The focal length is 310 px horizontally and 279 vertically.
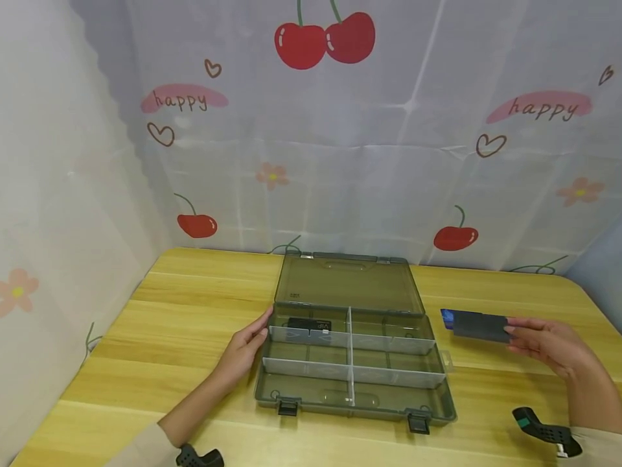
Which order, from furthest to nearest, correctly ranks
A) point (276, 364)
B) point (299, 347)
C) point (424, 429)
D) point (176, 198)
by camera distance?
1. point (176, 198)
2. point (299, 347)
3. point (276, 364)
4. point (424, 429)

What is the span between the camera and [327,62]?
0.48 metres

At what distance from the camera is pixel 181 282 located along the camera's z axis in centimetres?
69.7

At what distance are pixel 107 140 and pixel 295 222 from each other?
15.96 inches

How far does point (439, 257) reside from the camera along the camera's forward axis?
0.77 meters

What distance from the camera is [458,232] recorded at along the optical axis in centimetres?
71.4

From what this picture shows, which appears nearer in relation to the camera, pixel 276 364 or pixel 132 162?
pixel 276 364

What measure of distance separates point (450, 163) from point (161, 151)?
0.56 m

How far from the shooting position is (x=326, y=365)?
51.8 centimetres

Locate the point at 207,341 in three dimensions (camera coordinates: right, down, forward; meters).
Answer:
(-0.199, 0.230, 0.584)

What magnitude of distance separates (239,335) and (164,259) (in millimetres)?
363

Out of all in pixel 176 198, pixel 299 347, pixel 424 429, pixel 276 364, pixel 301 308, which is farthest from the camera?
pixel 176 198

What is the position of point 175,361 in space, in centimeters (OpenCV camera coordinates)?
(-24.4, 25.7, 54.5)

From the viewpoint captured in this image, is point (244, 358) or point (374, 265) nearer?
point (244, 358)

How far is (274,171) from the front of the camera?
63.3 cm

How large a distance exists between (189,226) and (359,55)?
54.1cm

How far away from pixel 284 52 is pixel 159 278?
580mm

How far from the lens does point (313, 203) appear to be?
67.6cm

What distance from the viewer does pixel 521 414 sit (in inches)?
17.65

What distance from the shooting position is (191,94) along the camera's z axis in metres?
0.53

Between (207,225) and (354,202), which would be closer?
(354,202)

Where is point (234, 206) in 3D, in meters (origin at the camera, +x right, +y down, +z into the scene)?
(-0.175, -0.068, 0.702)

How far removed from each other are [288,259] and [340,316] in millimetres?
211
